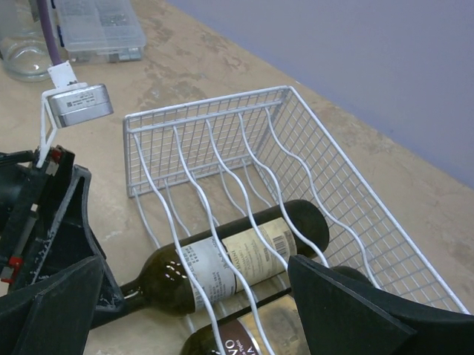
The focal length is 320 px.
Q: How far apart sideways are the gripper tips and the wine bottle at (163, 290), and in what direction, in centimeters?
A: 3.2 cm left
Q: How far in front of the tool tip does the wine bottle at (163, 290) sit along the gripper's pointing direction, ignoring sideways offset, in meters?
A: 0.075 m
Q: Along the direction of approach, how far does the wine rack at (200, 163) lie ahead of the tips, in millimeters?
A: 292 mm
